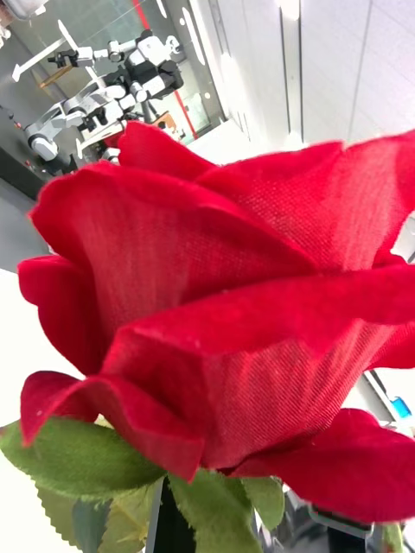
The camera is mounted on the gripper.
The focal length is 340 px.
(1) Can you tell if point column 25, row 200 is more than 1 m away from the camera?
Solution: Yep
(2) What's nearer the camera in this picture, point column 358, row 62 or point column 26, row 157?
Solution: point column 26, row 157
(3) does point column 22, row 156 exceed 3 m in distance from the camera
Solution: Nope
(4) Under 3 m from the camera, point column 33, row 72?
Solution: Nope
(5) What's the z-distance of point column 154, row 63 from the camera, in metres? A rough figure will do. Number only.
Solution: 2.3
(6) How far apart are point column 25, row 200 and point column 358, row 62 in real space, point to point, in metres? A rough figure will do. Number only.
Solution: 3.1
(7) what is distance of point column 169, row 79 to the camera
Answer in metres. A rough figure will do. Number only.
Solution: 2.4
